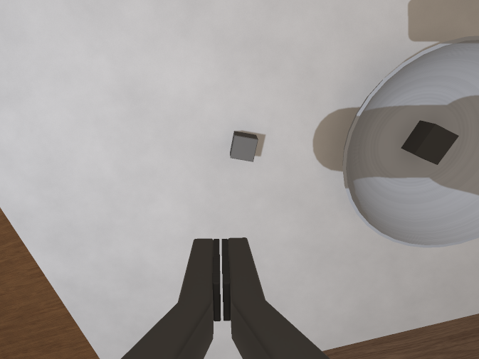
**What's the approach distance from the fingertips to the bowl at pixel (405, 179)? [mm] Digits only.**
197

**The block at pixel (429, 141): offset from the fingertips, in the hand frame? [mm]**
right 206 / up 0 / forward 175

**For alignment with the cube at pixel (243, 146), what lateral step should the arm take? [mm]**
right 25

**How much farther forward along the tool axis is the cube at pixel (243, 146) than the fingertips? [mm] Digits only.**
183

**Tell me the along-axis distance from the gripper's tips to the point at (431, 69). [mm] Digits only.**
183

